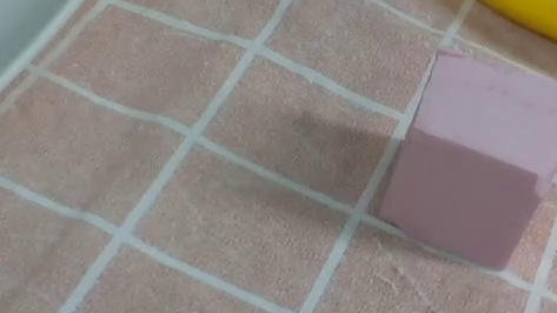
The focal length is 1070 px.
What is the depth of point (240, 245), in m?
0.263
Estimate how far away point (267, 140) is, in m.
0.289
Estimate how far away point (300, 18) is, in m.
0.323
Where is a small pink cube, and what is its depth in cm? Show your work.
Pixel: (479, 153)
Edge pixels: (443, 249), (513, 71)
Size in the image = sqrt((513 - 443)**2 + (249 - 71)**2) = 191 px
Actual size ~ 4.8 cm
Depth = focal length * actual size / size in the image = 1070 * 4.8 / 191 = 26.9 cm
